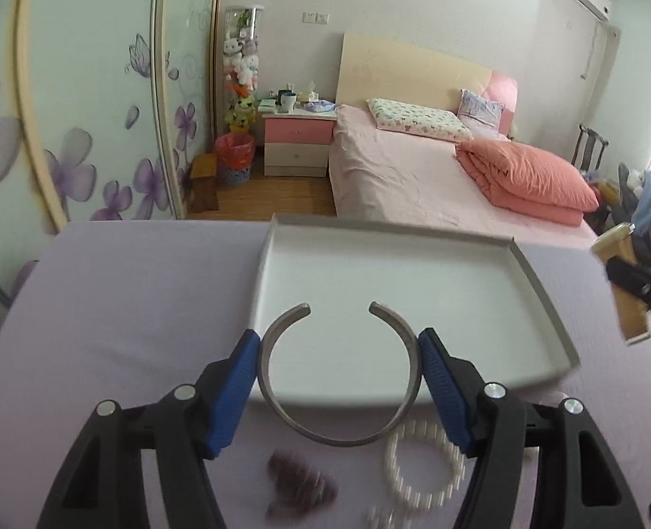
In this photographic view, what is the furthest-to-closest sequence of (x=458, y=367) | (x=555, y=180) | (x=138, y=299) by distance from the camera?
(x=555, y=180), (x=138, y=299), (x=458, y=367)

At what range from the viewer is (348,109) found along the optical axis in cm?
177.1

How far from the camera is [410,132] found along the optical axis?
5.215ft

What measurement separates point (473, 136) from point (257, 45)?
153.2 centimetres

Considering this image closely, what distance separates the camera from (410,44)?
5.156ft

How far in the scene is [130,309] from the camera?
0.250m

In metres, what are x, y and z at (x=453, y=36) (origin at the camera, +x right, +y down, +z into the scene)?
(0.915, -1.689, 1.507)

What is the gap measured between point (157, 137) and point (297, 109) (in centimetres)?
92.1

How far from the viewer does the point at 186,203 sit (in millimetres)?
1539

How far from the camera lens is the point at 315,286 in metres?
0.297

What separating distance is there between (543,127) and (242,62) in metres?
2.649

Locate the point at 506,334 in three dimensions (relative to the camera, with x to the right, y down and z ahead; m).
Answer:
(0.198, 0.078, 0.270)

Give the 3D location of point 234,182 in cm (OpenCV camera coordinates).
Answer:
(-58.5, -52.2, 175.4)

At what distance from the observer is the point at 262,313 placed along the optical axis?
26.4 cm

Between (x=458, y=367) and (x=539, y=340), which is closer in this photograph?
(x=458, y=367)

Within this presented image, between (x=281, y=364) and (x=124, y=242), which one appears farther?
(x=124, y=242)

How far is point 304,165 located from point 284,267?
1700 mm

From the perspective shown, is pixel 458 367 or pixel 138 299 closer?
pixel 458 367

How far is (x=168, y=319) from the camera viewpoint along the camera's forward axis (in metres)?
0.249

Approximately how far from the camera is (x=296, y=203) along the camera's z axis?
1.700 metres

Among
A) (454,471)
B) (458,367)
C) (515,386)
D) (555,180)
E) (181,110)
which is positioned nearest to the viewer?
(458,367)

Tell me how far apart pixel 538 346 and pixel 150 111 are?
1.460 meters

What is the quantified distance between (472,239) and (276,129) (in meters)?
1.646
